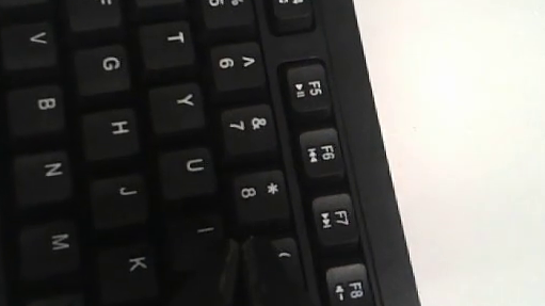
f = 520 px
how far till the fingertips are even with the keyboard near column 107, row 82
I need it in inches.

Close to 1.8 inches.

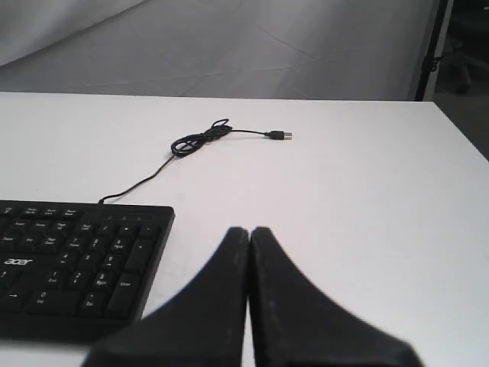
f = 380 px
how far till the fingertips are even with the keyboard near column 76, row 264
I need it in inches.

Close to 6.3 inches.

